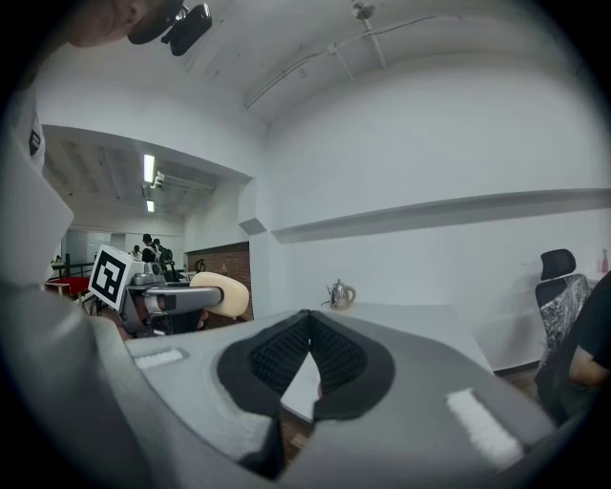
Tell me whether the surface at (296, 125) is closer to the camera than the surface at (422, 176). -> No
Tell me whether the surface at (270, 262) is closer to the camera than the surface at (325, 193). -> No
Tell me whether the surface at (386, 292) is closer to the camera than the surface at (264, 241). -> Yes
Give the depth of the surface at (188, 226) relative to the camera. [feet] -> 14.4 feet
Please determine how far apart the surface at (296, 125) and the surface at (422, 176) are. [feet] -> 4.6 feet
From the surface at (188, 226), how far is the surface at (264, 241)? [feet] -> 16.0 feet
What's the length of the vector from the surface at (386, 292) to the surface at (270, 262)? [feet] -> 3.7 feet
